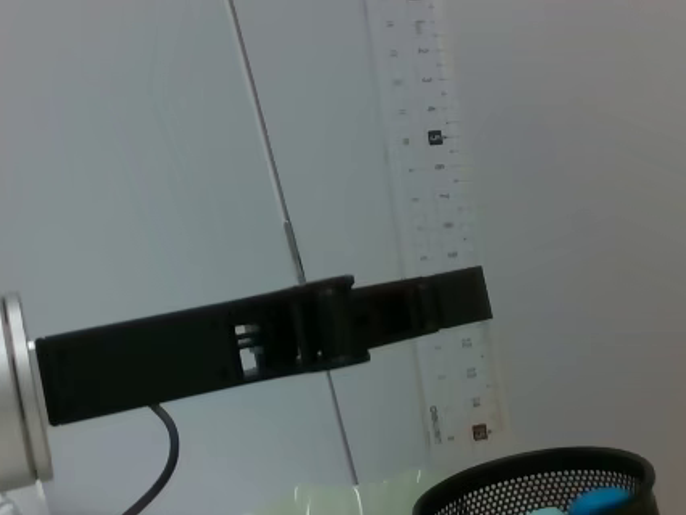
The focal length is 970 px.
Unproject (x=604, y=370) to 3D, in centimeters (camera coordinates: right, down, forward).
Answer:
(12.1, 5.3, 45.7)

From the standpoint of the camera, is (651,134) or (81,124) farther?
(81,124)

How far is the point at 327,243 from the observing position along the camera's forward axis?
0.552 metres

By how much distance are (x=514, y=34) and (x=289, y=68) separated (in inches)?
5.61

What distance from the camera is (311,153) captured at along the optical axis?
21.46 inches

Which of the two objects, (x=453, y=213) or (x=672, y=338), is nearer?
(x=672, y=338)

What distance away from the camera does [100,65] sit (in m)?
0.654

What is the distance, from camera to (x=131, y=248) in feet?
2.232

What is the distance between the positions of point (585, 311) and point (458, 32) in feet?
0.472

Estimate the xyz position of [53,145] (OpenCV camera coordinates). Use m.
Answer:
(-0.212, -0.082, 0.715)

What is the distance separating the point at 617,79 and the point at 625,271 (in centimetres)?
8.4

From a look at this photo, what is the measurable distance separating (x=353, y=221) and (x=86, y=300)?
28.8cm

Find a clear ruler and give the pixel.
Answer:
(442, 211)

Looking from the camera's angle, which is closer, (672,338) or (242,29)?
(672,338)

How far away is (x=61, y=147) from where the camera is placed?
0.709m

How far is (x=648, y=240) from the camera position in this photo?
16.93 inches

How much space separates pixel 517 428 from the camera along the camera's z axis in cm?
49.6

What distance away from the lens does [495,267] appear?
0.483m
